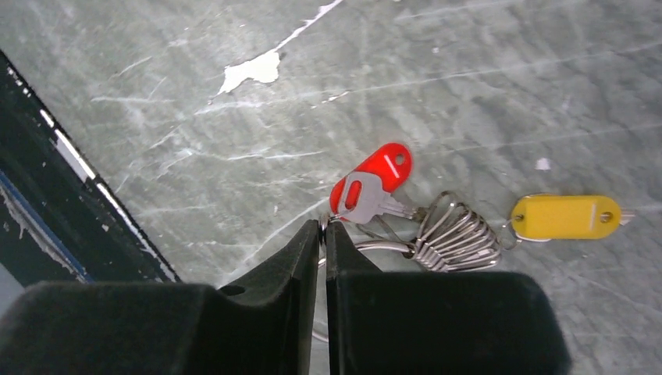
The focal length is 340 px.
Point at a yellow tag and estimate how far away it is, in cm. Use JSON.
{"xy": [550, 216], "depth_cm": 16.2}
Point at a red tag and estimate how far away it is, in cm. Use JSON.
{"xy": [387, 163], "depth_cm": 17.0}
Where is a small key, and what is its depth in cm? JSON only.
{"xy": [375, 203], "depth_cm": 17.4}
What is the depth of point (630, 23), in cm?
13.9
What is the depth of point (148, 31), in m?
0.176
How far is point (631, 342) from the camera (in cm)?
18.4
